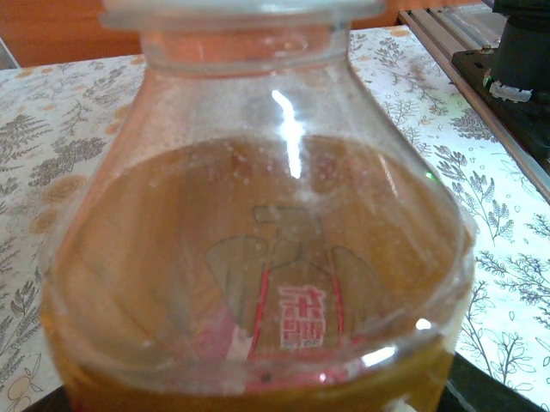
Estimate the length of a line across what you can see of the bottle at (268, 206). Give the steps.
Real span ~ 30.2 cm
Edges: (73, 206), (457, 206)
Span in pixels = 457 - 73 = 384 px
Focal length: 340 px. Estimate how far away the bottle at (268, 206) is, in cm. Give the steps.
Depth = focal length * real span / span in pixels = 340 * 30.2 / 384 = 26.7 cm
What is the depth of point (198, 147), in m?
0.305
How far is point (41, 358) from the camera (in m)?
0.189
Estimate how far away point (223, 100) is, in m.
0.345
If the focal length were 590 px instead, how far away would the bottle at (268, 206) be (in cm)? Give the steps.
Depth = focal length * real span / span in pixels = 590 * 30.2 / 384 = 46.4 cm
